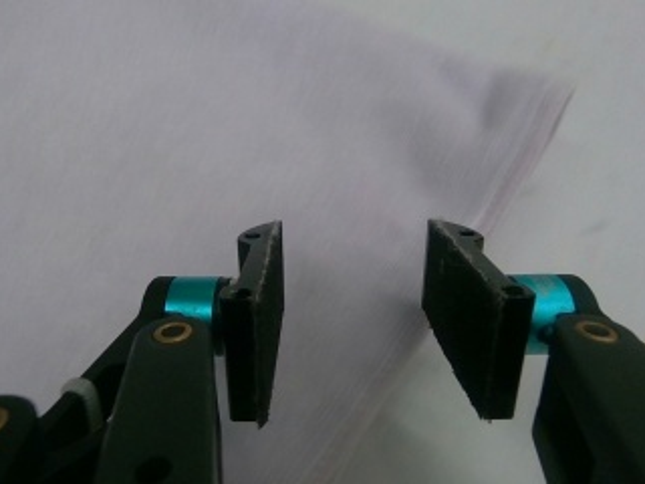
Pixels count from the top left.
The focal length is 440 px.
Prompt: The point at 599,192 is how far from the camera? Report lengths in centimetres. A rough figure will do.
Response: 15 centimetres

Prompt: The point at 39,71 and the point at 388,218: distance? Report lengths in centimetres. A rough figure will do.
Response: 16 centimetres

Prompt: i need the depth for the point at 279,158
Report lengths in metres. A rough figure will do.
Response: 0.15 metres

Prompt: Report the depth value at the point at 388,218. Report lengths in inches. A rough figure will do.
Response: 5 inches

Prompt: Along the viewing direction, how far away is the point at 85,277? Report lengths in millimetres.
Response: 135 millimetres

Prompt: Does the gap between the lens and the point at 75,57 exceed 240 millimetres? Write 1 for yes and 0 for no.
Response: 0

